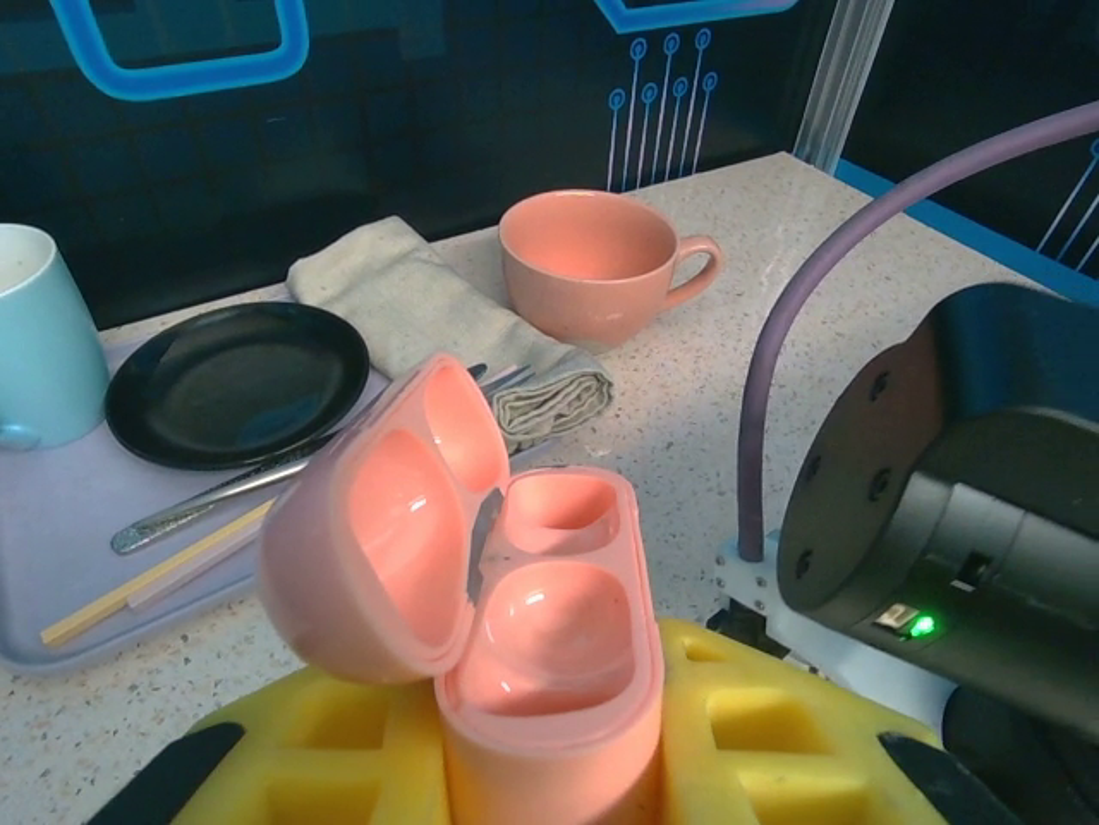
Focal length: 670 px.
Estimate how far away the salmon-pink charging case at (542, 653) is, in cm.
6.6
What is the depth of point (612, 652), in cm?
7.0
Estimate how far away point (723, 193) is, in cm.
65.5
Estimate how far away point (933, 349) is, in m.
0.11
